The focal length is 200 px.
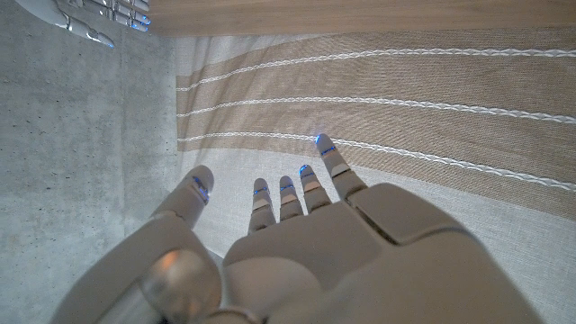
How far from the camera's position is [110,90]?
747mm

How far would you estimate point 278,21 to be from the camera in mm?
535

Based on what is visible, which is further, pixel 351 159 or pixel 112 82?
pixel 112 82

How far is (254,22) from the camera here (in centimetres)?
56.6

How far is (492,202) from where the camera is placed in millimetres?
430

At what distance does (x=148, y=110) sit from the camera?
0.87 metres

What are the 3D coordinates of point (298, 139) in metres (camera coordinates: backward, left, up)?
(-0.629, -0.046, 0.077)

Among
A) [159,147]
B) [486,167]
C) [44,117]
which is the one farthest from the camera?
[159,147]

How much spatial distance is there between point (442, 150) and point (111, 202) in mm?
1133

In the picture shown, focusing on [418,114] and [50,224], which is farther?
[50,224]

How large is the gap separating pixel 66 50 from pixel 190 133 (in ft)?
1.41

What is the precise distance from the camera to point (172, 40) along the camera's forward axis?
0.90m

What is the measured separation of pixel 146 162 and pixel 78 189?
236 mm

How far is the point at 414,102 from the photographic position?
1.545 feet

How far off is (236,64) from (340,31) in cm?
37.9

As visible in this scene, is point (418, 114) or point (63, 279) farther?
point (63, 279)

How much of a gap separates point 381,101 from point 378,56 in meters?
0.10

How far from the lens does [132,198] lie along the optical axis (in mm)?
890

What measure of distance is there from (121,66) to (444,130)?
41.70 inches

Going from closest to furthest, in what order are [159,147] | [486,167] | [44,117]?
[486,167], [44,117], [159,147]

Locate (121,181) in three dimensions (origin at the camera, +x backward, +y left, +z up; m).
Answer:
(-0.840, 0.674, -0.056)

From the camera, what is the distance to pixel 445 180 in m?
0.46

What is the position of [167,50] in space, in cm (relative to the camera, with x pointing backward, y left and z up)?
(-88.2, 50.7, 46.6)
